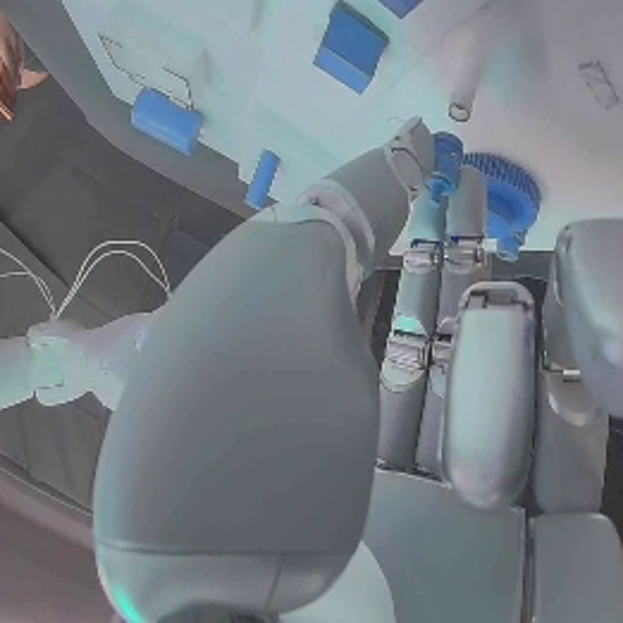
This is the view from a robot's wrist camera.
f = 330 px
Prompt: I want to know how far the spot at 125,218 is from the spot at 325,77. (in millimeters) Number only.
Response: 1475

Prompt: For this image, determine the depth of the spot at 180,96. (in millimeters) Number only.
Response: 203

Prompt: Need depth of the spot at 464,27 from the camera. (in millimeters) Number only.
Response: 83

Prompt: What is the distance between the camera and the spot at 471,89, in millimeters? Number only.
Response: 103

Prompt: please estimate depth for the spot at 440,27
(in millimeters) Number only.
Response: 84

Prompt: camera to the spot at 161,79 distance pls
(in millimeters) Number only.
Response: 190

